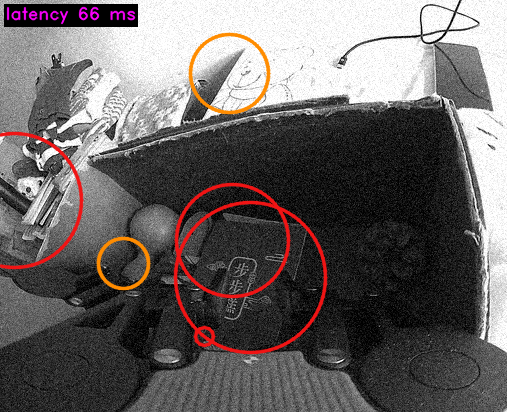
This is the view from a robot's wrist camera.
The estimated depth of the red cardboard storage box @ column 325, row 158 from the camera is 0.157 m.
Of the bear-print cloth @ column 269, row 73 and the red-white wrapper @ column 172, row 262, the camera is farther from the bear-print cloth.
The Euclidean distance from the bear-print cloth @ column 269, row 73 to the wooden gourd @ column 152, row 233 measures 0.315 m.
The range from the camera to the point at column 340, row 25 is 0.427 m.
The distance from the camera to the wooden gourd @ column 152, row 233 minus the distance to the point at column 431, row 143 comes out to 0.134 m.
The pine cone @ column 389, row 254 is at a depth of 0.163 m.
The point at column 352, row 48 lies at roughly 0.364 m from the camera.
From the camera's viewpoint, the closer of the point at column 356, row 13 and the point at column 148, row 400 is the point at column 148, row 400.
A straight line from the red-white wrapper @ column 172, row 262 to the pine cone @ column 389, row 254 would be 0.168 m long.
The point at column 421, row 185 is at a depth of 0.148 m.
